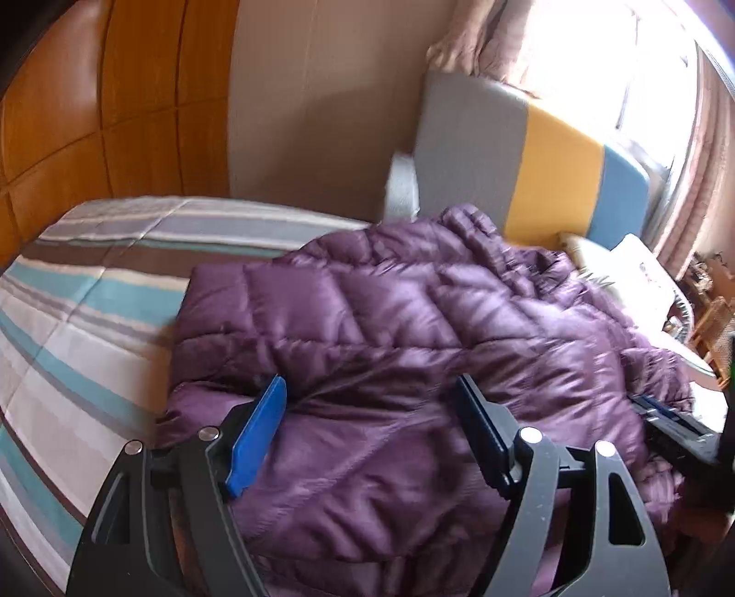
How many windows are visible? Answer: Just one.
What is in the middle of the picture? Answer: It is a purple quilted puffer jacket.
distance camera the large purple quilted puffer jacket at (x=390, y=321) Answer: about 165 mm
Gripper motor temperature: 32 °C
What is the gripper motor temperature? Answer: The gripper motor temperature is 32 °C.
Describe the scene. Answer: A purple quilted jacket is spread out in front of black grippers, with a striped fabric surface behind it. In the background are wood paneling, a grey, yellow and blue panel, and a bright window with curtains.
